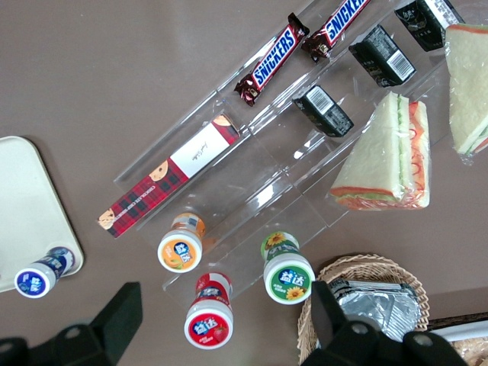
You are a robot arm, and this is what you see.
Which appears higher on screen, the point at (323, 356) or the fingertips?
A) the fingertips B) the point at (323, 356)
A)
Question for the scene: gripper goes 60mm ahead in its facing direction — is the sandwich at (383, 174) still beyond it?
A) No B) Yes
B)
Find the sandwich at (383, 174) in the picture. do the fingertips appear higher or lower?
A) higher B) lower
B)
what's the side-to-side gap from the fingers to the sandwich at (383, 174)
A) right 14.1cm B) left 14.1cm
A)
